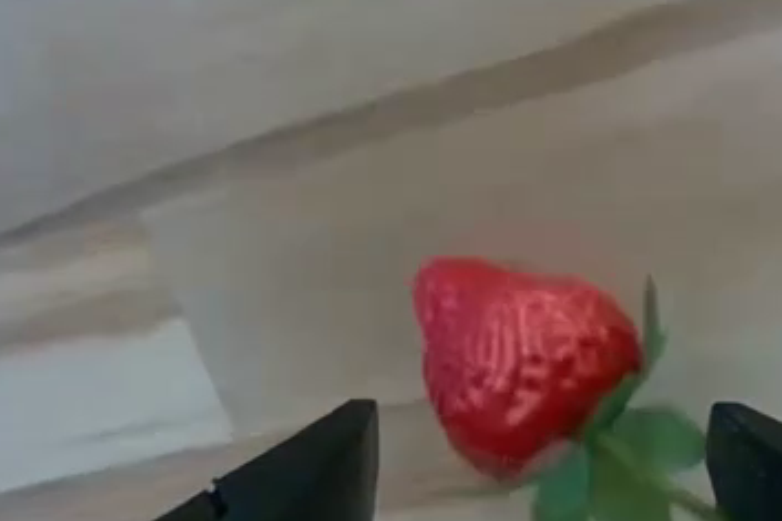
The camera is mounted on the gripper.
Operator question: how far should I jog the arm left/right and up/down to center on the red strawberry near (519, 362)? [cm]
=> Left 0.4 centimeters / up 1.0 centimeters.
